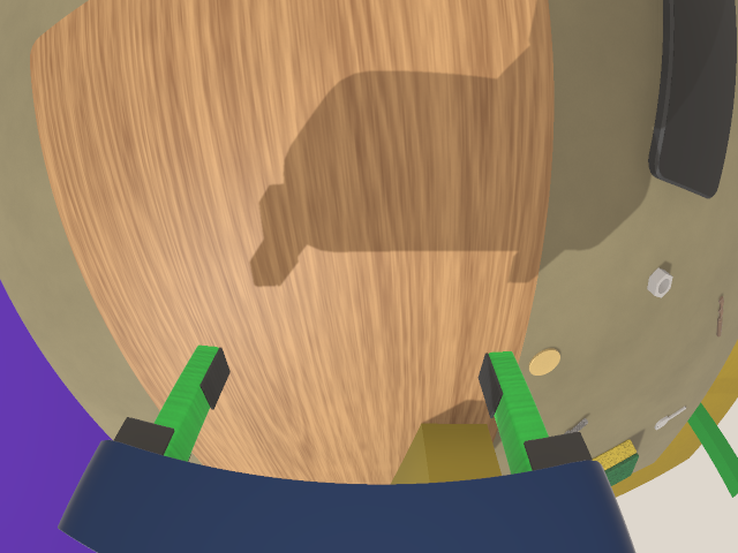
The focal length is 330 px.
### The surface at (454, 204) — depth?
Approx. 13.4 cm.

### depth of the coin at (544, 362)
Approx. 18.1 cm.

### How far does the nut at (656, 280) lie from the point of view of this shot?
Approx. 14.8 cm.

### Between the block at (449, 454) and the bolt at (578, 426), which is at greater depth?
The bolt.

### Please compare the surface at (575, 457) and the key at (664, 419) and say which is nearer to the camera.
The surface at (575, 457).

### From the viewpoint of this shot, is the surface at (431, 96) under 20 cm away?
Yes.

